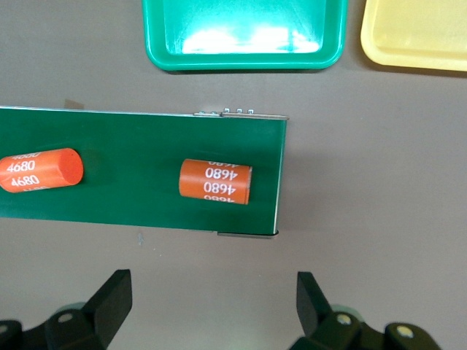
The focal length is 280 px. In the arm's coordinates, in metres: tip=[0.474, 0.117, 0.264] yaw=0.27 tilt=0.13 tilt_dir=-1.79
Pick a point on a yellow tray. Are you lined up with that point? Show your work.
Yellow tray: pixel (406, 33)
Where the gripper would land: (233, 194)
Offset right in the picture ≈ 0.218 m
Offset up in the picture ≈ 0.190 m
Picture right, in the arm's axes = (cos(yaw), sin(yaw)) = (cos(0.27), sin(0.27)) = (0.964, 0.267)
Picture up, in the arm's axes = (-sin(yaw), cos(yaw)) = (-0.267, 0.964)
Move = offset right · picture right + offset up · picture up = 0.218 · (0.964, 0.267) + 0.190 · (-0.267, 0.964) = (0.159, 0.241) m
Goal = tip + move = (0.474, 0.117) + (0.159, 0.241) = (0.633, 0.358) m
Distance to move = √(0.159² + 0.241²) = 0.289 m
Lined up (within 0.02 m)? 0.289 ≥ 0.02, so no
